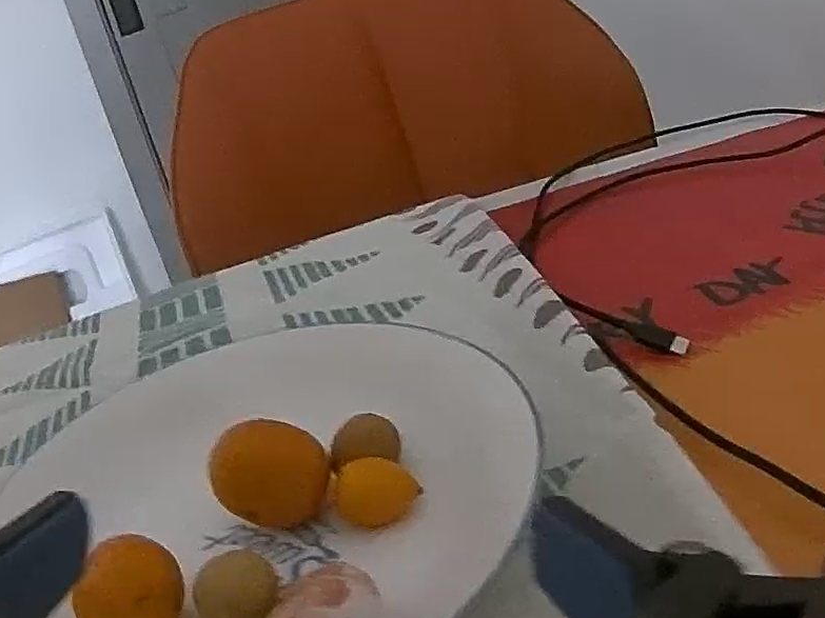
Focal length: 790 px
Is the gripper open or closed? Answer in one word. Open
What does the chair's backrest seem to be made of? It seems to be covered in smooth leather or a leather-like material.
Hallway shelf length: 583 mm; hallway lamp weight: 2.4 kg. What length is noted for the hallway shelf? The hallway shelf's length is noted as 583 mm.
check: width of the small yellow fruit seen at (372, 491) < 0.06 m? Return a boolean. True
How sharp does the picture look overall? The picture is rather soft and grainy, with the dark gripper parts near the bottom especially blurry.
